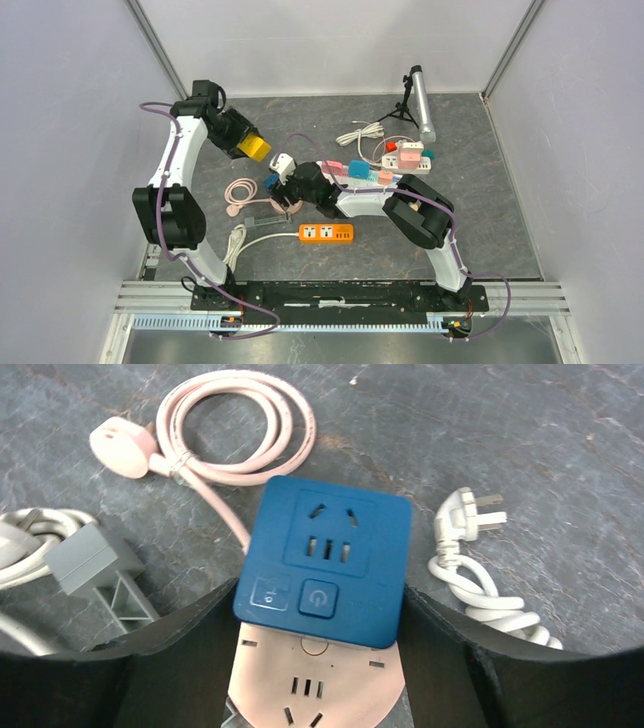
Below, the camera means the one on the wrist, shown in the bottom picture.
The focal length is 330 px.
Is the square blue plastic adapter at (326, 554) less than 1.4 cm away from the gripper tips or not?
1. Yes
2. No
2
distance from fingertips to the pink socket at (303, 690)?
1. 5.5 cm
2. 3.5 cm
1
